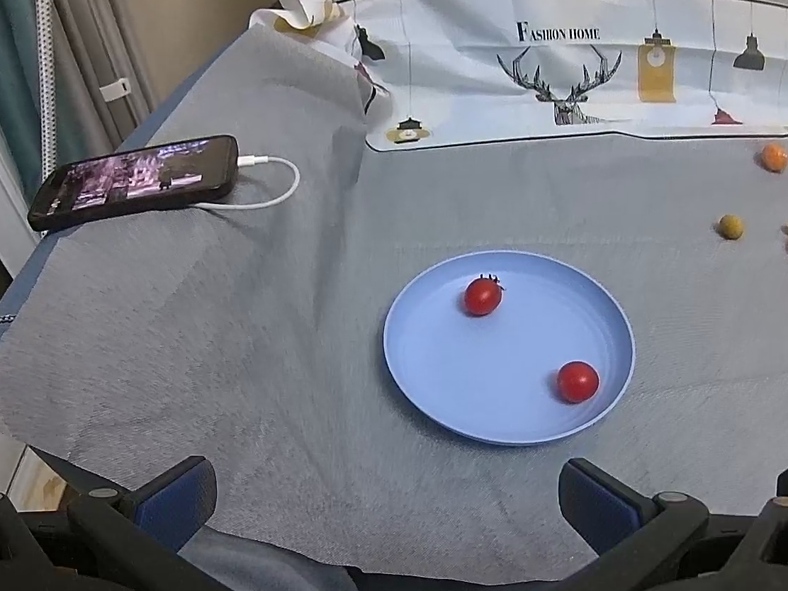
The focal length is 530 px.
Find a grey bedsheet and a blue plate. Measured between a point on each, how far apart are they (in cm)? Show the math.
Grey bedsheet: at (164, 336), depth ≈ 28.0 cm
Blue plate: at (482, 377), depth ≈ 40.8 cm
Offset in the image plane ≈ 20.3 cm
Depth offset = 40.8 - 28.0 = 12.8 cm
Distance = sqrt(offset in the image plane^2 + depth offset^2) = sqrt(20.3^2 + 12.8^2) = 24.0 cm
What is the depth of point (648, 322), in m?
0.435
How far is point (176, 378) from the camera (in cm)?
27.2
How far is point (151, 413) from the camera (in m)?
0.256
